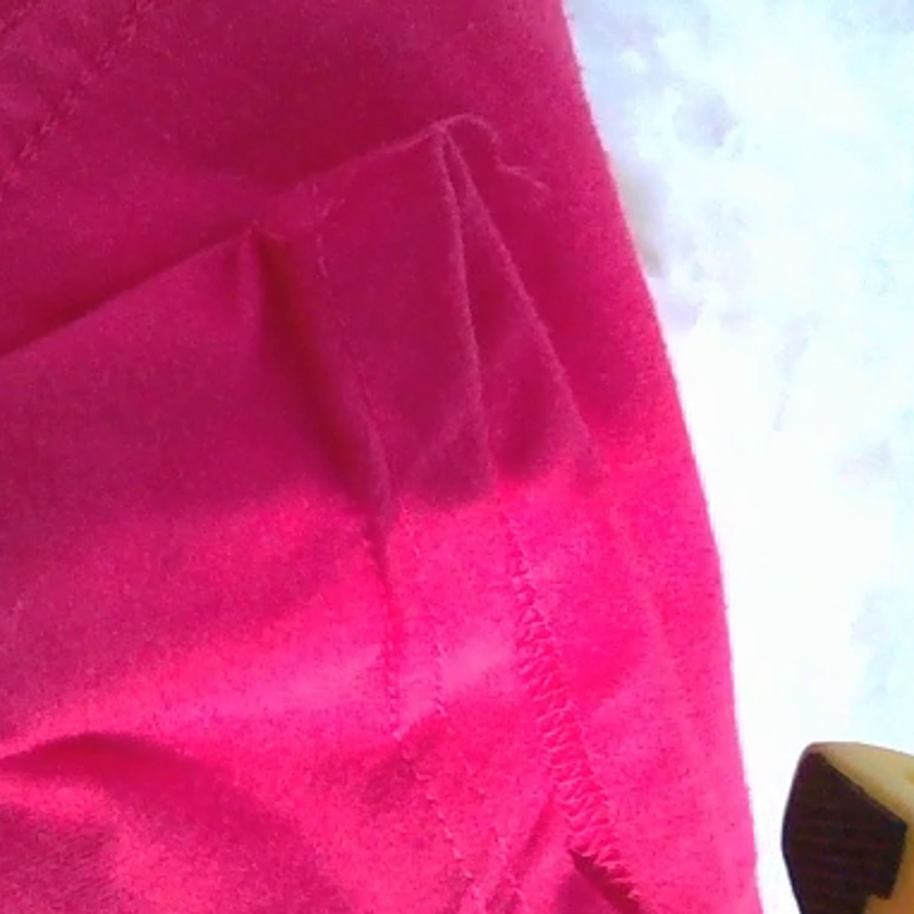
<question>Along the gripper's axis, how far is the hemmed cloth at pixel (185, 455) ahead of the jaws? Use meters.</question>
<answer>0.028</answer>
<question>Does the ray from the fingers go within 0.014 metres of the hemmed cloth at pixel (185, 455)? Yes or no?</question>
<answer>No.</answer>
